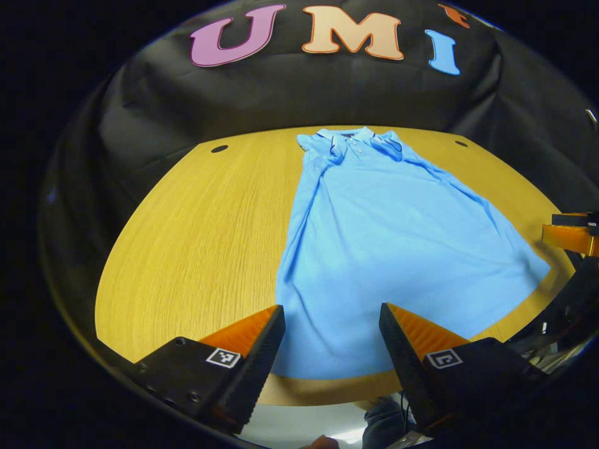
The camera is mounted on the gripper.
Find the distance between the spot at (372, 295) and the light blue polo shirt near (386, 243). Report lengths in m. Approximately 0.075 meters
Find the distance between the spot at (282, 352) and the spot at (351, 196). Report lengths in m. Approximately 0.241 meters
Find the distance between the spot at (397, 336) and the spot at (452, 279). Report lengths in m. Approximately 0.127 meters
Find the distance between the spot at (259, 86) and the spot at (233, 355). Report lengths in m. Approximately 0.684 meters
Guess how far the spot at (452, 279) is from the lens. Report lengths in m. Approximately 0.160 meters
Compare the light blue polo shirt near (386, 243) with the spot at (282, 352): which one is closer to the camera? The spot at (282, 352)
